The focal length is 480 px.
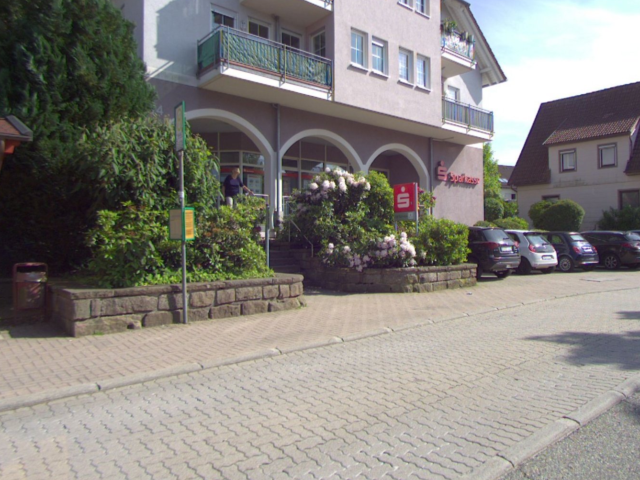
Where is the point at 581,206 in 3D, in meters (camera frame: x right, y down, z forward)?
(13.34, -1.67, 23.62)

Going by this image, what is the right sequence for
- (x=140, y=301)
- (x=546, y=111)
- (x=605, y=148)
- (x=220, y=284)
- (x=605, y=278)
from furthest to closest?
(x=546, y=111)
(x=605, y=148)
(x=605, y=278)
(x=220, y=284)
(x=140, y=301)

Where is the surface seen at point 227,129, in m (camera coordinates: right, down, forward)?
(-3.29, -3.81, 17.00)

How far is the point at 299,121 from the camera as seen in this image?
16.0 meters

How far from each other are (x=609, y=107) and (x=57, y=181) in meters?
32.5

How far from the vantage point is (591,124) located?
28755 mm

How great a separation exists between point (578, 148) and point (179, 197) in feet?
90.4

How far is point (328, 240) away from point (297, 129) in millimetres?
5591

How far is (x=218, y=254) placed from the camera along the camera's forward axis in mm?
8405

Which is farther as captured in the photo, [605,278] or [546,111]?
[546,111]

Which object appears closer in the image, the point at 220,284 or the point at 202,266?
the point at 220,284

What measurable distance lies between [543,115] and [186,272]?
3321 cm

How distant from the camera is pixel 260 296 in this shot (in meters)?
8.24

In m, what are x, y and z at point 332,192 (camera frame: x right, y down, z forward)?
(0.31, -1.13, 11.57)

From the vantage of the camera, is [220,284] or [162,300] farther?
[220,284]

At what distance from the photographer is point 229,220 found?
8.96 meters

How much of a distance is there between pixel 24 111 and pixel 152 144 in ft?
7.08

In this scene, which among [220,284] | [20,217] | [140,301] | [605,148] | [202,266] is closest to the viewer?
[140,301]

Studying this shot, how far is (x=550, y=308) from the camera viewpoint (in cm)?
916

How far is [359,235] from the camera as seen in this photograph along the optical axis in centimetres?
1172

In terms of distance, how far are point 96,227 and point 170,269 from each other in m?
1.33

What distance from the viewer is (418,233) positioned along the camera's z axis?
12.5 m

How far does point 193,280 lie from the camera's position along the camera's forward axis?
7958 mm
